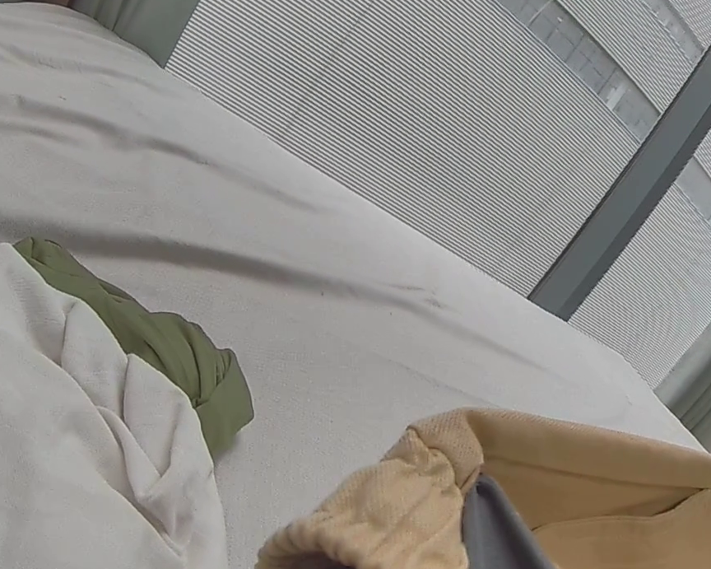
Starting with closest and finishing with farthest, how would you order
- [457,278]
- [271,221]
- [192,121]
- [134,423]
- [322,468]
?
[134,423] → [322,468] → [271,221] → [192,121] → [457,278]

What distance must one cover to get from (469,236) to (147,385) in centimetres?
114.9

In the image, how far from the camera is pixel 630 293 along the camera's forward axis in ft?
4.15

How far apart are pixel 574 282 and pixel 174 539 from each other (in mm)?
1341

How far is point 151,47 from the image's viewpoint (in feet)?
2.84

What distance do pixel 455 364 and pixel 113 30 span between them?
3.291 ft

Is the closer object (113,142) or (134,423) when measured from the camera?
(134,423)

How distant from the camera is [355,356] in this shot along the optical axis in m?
0.40

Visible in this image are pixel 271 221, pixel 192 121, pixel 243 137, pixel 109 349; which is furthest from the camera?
pixel 243 137

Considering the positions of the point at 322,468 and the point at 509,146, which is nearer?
the point at 322,468

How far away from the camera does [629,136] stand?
1.15 metres

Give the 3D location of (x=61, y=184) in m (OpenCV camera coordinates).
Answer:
(-0.250, -0.078, 0.324)

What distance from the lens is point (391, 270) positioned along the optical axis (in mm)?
662

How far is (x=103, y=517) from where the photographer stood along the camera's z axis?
0.13m

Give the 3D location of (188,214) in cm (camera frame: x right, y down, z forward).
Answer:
(-16.9, -6.8, 41.9)

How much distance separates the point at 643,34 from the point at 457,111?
694 mm

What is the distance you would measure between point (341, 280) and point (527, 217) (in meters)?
0.93

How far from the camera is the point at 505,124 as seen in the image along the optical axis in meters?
1.10

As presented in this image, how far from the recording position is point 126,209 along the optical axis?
35.9 centimetres

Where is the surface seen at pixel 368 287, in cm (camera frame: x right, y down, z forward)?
(1.6, 0.4, 54.3)

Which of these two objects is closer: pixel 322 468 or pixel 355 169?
pixel 322 468

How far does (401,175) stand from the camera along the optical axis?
1.13m

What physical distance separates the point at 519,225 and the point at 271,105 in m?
0.80
